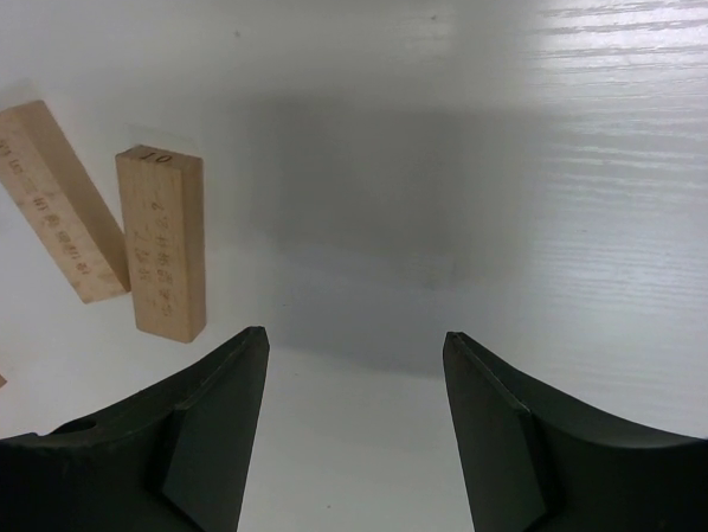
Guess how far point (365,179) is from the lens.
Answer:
It's 153 mm away.
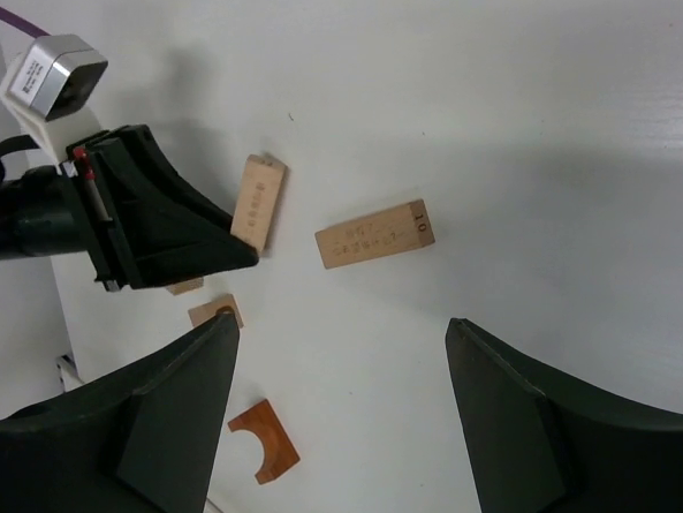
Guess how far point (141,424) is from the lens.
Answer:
It's 80 mm away.
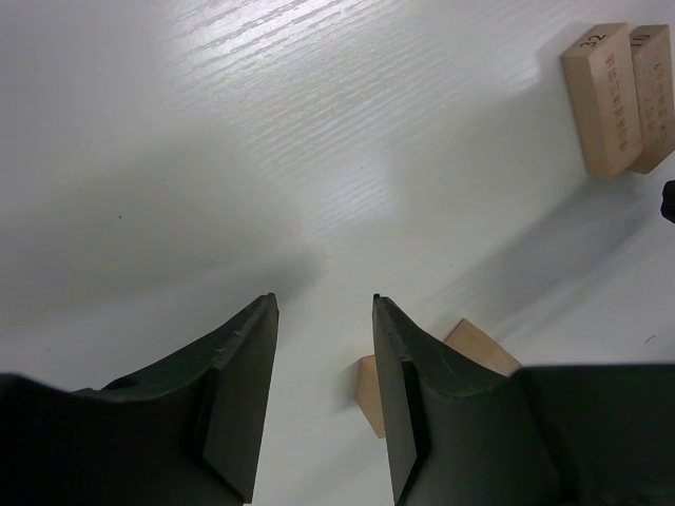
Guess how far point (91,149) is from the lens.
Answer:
It's 131 mm away.
